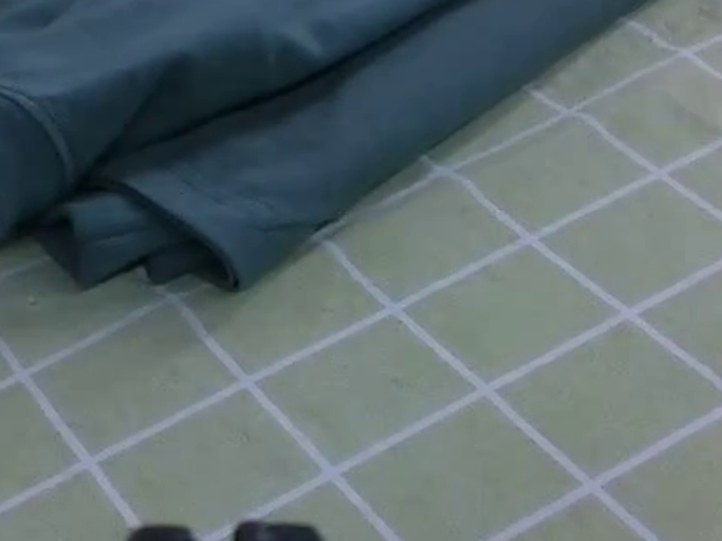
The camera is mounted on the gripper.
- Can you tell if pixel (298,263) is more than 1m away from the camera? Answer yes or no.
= No
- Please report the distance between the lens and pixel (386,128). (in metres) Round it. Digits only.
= 0.47
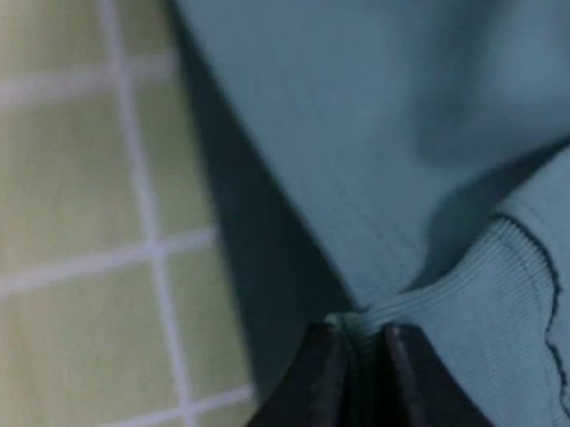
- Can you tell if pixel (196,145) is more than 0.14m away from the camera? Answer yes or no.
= Yes
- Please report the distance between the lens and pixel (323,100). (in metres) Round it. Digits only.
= 0.17
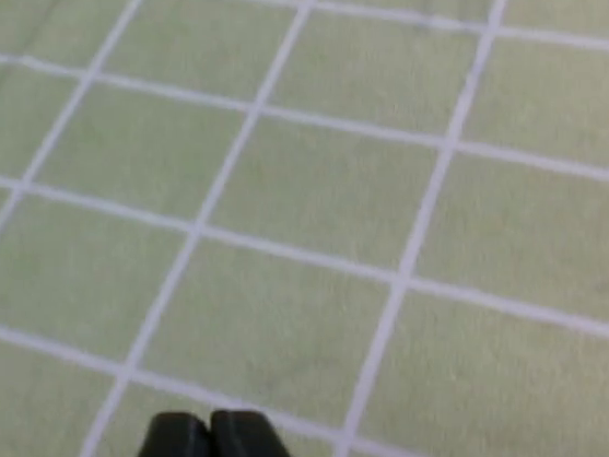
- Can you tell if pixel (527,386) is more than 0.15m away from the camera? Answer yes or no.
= Yes
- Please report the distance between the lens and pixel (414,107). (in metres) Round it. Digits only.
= 0.24
